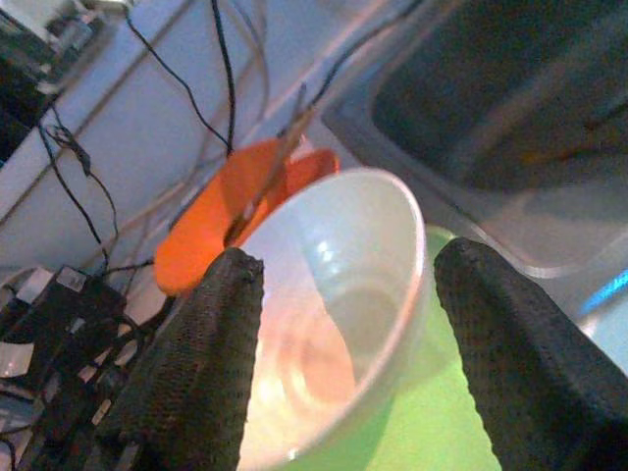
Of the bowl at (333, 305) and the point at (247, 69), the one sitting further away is the point at (247, 69).
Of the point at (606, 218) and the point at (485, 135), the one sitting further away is the point at (485, 135).
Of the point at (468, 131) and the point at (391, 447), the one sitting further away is the point at (468, 131).
